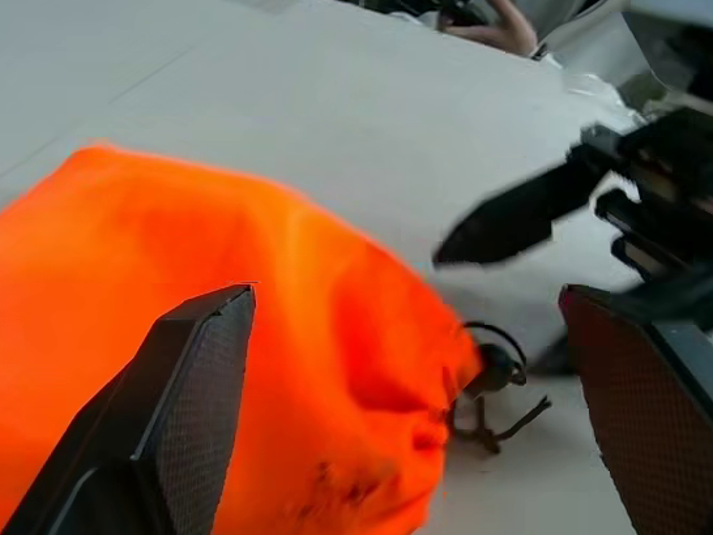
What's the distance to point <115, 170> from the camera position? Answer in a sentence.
Looking through the camera, point <115, 170> is about 7.6 in away.
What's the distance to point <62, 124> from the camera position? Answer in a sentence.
Looking through the camera, point <62, 124> is about 10.4 in away.
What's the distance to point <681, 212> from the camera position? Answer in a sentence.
Looking through the camera, point <681, 212> is about 6.9 in away.
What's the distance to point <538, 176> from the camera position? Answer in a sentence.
Looking through the camera, point <538, 176> is about 8.2 in away.
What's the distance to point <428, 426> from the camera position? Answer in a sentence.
Looking through the camera, point <428, 426> is about 5.8 in away.
